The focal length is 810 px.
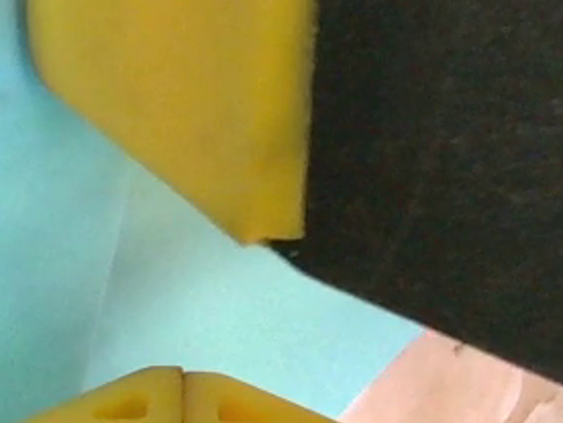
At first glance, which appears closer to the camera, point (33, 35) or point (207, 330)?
point (33, 35)

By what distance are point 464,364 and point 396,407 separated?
0.027m

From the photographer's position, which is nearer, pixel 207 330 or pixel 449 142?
pixel 449 142

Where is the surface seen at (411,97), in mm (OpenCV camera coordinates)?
(10, -9, 61)

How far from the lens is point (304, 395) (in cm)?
14.7

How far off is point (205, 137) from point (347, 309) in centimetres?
8.9

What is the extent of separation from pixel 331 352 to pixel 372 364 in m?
0.015

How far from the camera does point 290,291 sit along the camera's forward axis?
13.6cm

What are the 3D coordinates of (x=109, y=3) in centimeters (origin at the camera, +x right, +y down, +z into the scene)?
(-1.6, -1.9, 7.2)

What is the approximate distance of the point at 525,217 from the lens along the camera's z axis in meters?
0.064

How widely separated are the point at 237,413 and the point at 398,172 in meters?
0.034

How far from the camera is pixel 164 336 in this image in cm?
11.5

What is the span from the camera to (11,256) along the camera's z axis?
0.300 ft

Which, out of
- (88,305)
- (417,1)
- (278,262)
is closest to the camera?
(417,1)

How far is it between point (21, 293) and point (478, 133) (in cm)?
5.8

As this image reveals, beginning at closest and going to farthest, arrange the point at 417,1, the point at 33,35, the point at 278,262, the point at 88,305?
1. the point at 417,1
2. the point at 33,35
3. the point at 88,305
4. the point at 278,262

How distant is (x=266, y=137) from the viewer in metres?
0.063

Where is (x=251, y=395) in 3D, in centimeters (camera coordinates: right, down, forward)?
(-0.3, 1.9, 8.6)

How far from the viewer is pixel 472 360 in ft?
0.645

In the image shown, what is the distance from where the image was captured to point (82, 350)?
4.10 inches

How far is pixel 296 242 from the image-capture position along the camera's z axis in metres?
0.066
